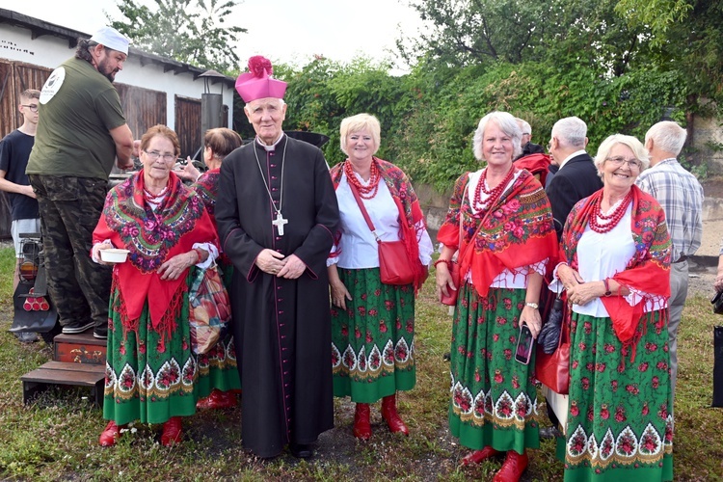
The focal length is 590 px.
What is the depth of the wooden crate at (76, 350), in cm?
410.5
